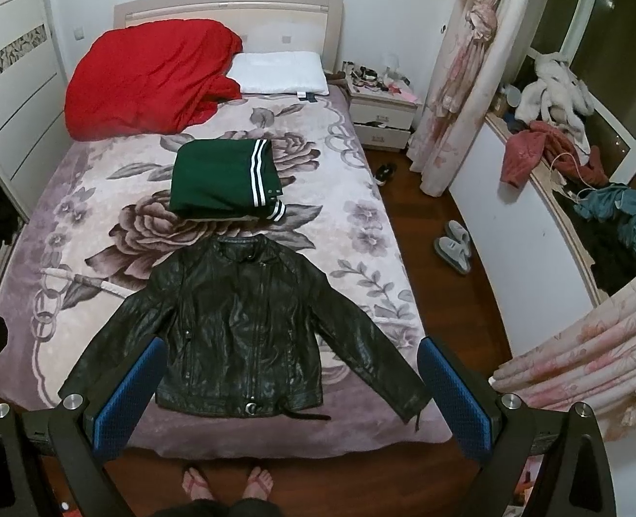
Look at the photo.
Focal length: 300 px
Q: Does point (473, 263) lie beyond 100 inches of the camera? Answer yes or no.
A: No
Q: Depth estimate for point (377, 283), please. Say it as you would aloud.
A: Thirty-six inches
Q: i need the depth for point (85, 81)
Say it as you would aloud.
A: Thirty-seven inches
